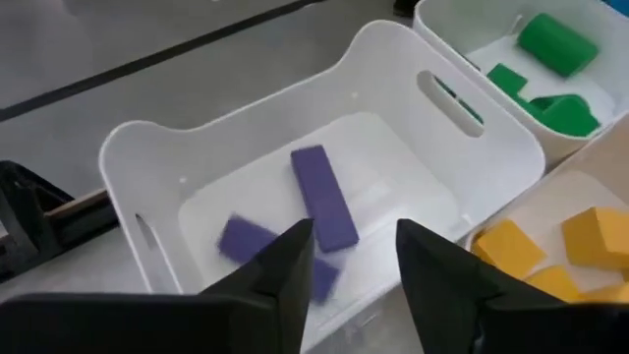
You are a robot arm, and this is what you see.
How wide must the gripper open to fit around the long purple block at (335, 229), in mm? 26 mm
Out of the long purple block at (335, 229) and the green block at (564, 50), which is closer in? The long purple block
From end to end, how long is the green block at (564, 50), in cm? 6.4 cm
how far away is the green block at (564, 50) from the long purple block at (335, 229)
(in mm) 275 mm
